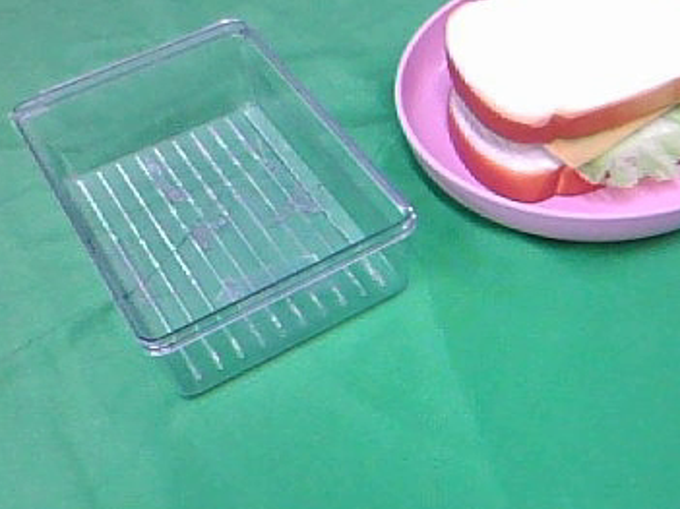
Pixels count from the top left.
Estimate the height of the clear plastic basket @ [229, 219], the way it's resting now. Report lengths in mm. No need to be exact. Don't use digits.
Fifty millimetres
